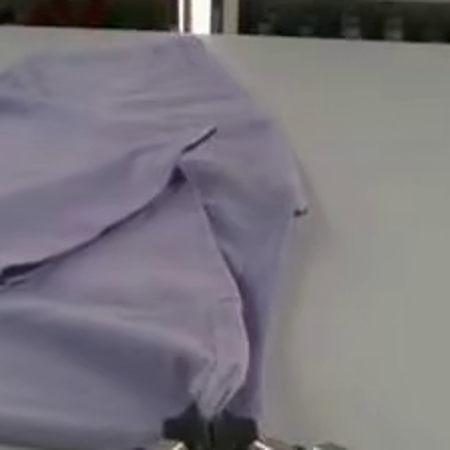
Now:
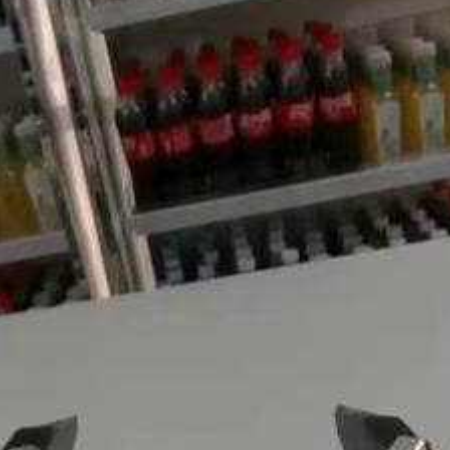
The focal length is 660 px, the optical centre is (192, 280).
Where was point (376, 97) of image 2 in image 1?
out of view
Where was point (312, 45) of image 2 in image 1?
out of view
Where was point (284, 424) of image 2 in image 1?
out of view
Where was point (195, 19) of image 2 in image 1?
out of view
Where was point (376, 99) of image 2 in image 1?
out of view
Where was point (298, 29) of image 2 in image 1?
out of view
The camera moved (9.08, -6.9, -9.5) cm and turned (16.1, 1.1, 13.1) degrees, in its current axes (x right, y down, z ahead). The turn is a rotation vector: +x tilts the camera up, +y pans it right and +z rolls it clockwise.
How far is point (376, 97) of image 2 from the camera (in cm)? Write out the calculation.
Same point in image 1: out of view, so can't triangulate
Depth by eye ≈ 112.3 cm
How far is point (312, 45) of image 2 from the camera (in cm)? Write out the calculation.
Same point in image 1: out of view, so can't triangulate
Depth by eye ≈ 115.8 cm
